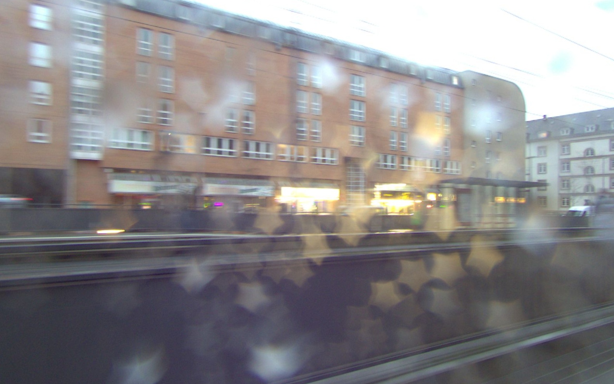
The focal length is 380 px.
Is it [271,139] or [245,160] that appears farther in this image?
[271,139]

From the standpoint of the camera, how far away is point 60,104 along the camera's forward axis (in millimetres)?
28638

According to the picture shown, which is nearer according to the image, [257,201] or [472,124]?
[257,201]

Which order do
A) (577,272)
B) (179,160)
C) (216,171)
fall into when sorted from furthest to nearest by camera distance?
1. (216,171)
2. (179,160)
3. (577,272)

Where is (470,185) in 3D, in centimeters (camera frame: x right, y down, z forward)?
(936, -34, 2253)

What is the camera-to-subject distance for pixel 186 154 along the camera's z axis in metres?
33.6

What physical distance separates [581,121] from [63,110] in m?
82.0

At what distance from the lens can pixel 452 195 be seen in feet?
72.2

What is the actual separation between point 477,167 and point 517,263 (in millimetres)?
54933

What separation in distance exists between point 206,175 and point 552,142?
69998mm

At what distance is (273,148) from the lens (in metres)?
38.2

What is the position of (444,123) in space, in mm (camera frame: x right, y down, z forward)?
(18159, -8734, 51862)

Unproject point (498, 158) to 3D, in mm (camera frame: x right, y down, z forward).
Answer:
(27392, -4626, 56345)

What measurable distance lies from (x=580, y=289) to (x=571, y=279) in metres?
0.23

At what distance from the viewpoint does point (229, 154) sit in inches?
1406

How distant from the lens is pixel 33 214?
11866mm

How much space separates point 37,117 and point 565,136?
8337cm

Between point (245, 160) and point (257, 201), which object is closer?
point (245, 160)

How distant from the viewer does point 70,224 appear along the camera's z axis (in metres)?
12.4

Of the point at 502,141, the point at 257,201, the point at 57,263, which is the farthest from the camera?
the point at 502,141

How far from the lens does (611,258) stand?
4723mm

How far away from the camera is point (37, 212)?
1191 cm

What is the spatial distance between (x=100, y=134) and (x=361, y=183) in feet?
90.9
